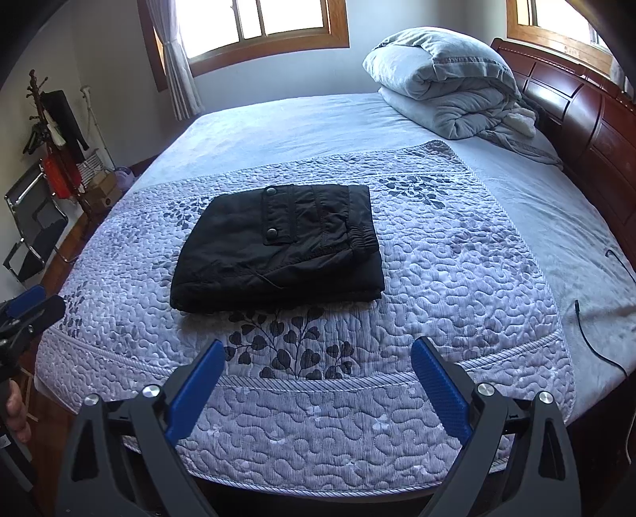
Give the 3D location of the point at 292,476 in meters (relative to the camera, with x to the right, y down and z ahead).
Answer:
(-0.028, 0.234, 0.203)

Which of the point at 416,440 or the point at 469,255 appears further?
the point at 469,255

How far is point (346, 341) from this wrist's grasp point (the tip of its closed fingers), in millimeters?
188

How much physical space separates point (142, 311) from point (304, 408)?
33.4 cm

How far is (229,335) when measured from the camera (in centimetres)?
32.4

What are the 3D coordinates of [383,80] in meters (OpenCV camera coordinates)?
(0.339, -0.981, 0.938)

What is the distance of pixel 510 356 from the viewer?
253mm

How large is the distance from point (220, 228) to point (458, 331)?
1.289ft

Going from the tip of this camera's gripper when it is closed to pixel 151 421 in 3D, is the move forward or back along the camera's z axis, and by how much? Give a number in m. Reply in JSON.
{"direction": "back", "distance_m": 0.077}

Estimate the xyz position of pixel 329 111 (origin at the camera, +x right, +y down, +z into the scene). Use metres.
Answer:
(0.060, -0.783, 1.020)

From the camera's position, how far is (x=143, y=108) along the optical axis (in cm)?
153.3

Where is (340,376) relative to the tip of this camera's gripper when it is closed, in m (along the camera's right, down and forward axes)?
(0.027, 0.093, 0.149)

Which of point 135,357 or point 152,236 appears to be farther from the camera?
point 152,236

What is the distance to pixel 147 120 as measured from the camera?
1.641 metres

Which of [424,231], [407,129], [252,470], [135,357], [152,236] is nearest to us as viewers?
[252,470]

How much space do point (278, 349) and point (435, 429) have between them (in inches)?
8.90

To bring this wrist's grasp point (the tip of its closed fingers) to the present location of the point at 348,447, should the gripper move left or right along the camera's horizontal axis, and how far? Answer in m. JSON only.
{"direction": "right", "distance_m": 0.034}

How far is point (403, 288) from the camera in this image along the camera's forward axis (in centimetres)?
34.5

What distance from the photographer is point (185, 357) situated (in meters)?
0.301

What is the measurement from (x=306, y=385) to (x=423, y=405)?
0.482 feet

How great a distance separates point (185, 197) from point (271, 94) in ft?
5.670

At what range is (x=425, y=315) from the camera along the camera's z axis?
317 mm

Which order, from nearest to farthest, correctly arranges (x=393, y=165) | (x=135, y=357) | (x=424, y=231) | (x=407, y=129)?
(x=135, y=357)
(x=424, y=231)
(x=393, y=165)
(x=407, y=129)

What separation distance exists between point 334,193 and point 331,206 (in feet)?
0.114

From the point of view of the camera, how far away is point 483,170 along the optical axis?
1.807 feet

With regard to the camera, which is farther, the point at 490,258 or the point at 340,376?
the point at 490,258

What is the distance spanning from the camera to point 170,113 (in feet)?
5.471
